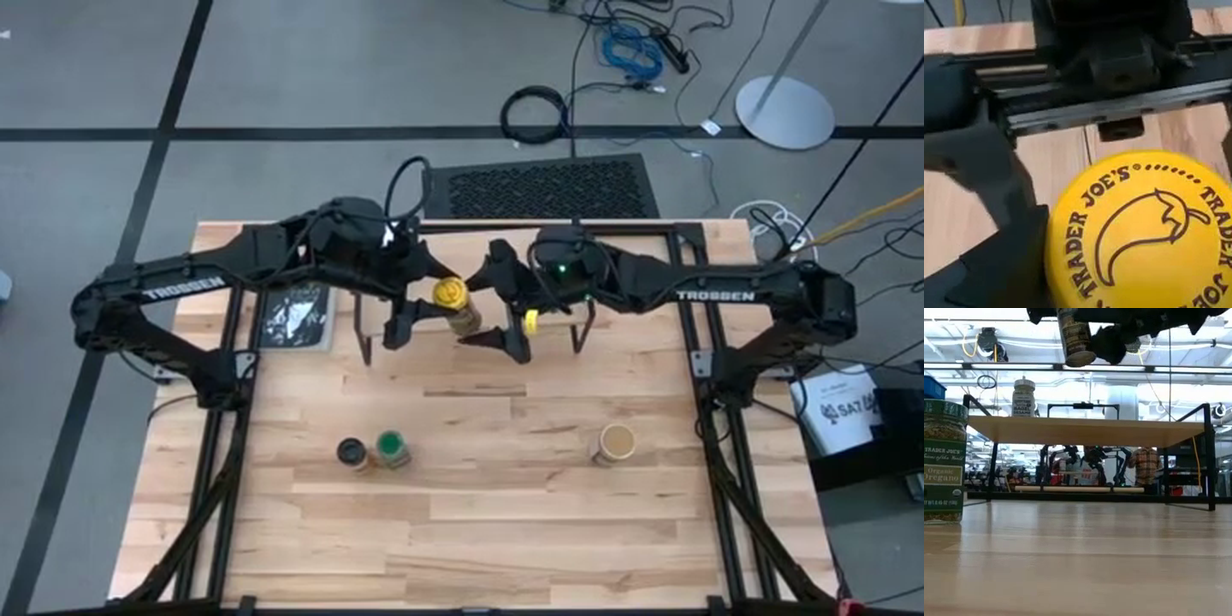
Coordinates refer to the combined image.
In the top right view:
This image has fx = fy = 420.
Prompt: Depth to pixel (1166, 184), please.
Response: 9.4 centimeters

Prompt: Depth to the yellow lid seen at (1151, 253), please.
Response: 8.7 centimeters

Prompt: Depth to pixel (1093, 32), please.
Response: 15.4 centimeters

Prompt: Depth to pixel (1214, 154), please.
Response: 53.1 centimeters

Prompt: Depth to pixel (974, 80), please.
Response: 15.8 centimeters

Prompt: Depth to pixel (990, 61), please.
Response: 68.5 centimeters

